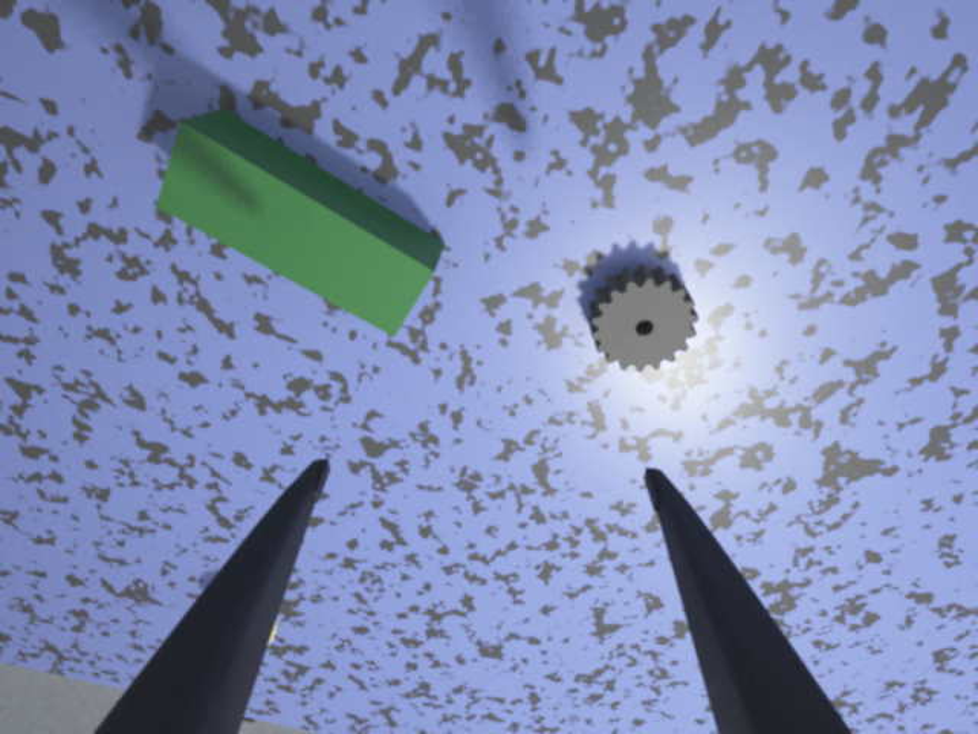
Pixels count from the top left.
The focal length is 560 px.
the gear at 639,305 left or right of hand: Right
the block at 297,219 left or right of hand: Left
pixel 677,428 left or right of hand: Right
